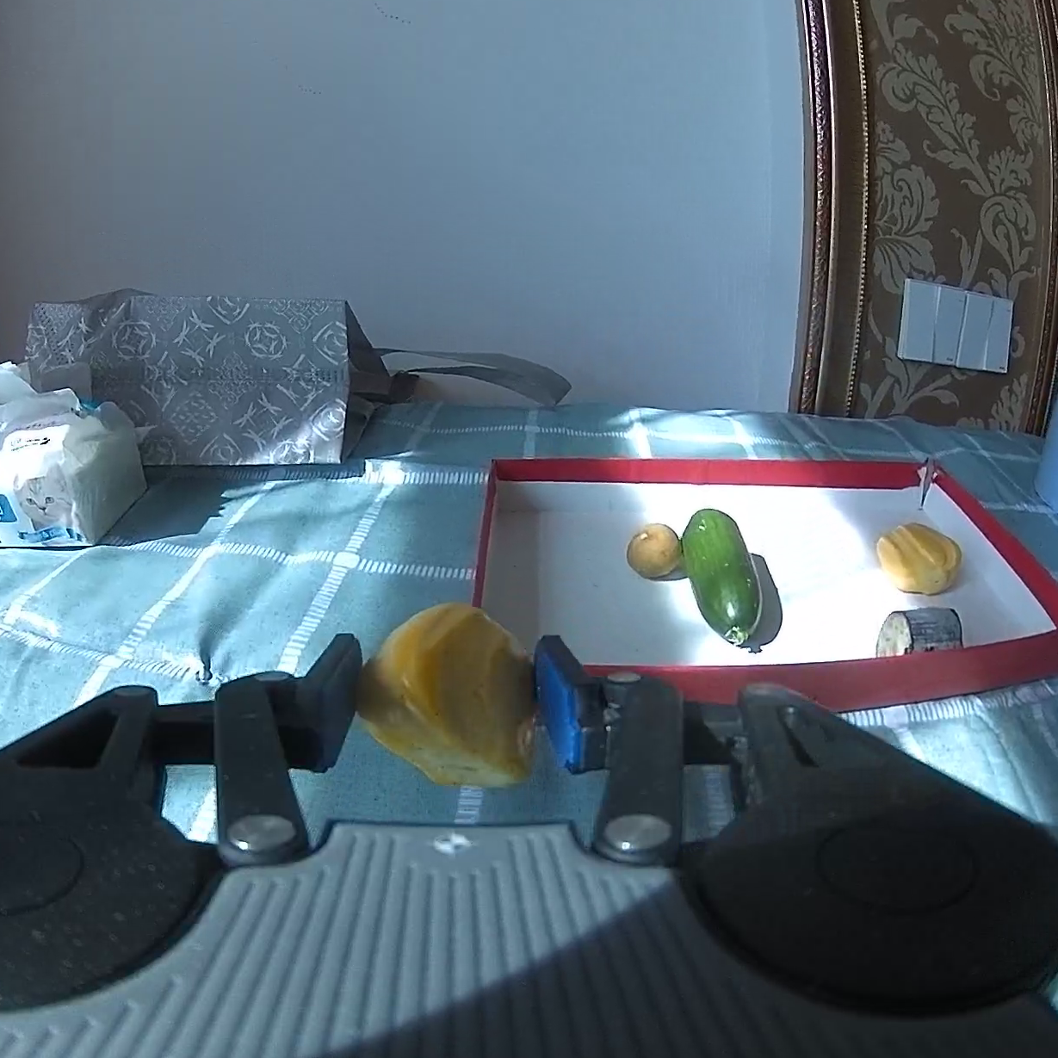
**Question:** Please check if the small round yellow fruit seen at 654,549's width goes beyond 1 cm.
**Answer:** yes

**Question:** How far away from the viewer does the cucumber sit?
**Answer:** 28.1 cm

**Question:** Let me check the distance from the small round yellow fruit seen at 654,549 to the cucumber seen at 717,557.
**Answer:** 3.5 cm

